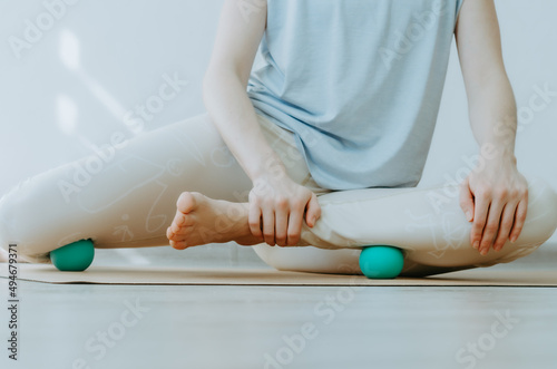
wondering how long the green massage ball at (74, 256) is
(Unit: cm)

6 cm

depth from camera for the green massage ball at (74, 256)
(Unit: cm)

167 cm

